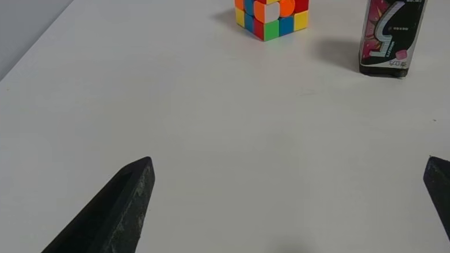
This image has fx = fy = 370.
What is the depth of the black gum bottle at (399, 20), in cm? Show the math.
Real span ~ 4.1 cm
Edges: (365, 15), (420, 24)
Apparent span = sqrt((420 - 365)**2 + (24 - 15)**2) = 56 px
Depth = focal length * real span / apparent span = 370 * 4.1 / 56 = 27.1 cm
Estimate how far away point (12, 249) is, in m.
0.205
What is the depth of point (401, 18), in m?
0.275
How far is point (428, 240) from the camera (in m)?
0.202
